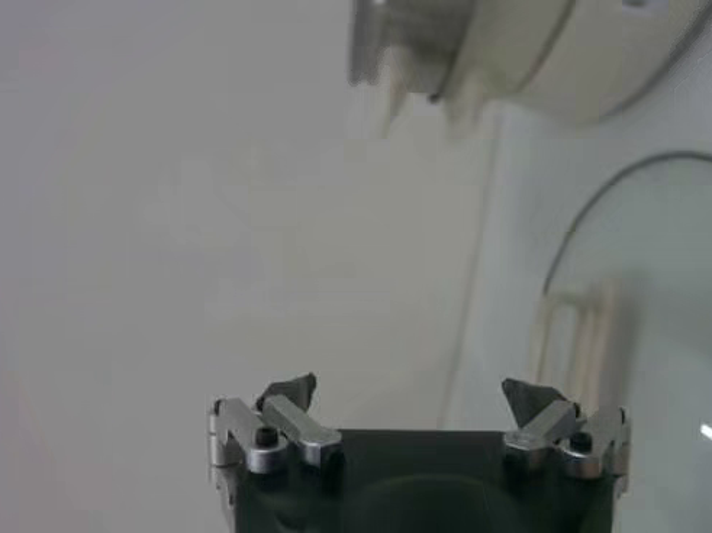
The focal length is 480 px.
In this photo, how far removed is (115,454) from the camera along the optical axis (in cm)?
75.1

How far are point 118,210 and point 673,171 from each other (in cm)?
69.1

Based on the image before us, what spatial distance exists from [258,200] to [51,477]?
53.1cm

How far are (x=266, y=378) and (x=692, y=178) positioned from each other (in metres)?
0.611

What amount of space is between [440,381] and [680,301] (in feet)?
1.565

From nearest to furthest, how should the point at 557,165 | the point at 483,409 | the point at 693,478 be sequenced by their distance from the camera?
the point at 693,478, the point at 557,165, the point at 483,409

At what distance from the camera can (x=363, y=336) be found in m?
0.719

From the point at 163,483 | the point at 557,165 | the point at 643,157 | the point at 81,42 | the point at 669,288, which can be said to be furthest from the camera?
the point at 163,483

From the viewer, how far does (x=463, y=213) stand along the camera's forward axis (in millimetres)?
697

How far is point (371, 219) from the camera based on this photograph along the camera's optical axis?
703mm

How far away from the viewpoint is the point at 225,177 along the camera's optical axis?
27.72 inches

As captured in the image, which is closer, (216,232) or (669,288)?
(669,288)

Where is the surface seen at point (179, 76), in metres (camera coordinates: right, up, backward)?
(-0.248, 0.268, -0.690)

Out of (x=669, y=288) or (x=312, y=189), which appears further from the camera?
(x=312, y=189)

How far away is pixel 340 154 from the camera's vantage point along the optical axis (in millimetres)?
696

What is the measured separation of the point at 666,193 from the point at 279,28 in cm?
57.4

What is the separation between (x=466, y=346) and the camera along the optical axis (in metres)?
0.689

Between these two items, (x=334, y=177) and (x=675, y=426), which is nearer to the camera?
(x=675, y=426)

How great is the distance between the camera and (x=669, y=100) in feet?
0.987

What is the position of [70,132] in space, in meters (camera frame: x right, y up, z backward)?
(-0.396, 0.186, -0.690)

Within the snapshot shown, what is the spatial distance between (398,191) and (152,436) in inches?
20.63

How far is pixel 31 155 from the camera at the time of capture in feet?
2.287

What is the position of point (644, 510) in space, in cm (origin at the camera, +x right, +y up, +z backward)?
(18.5, -15.7, -28.9)
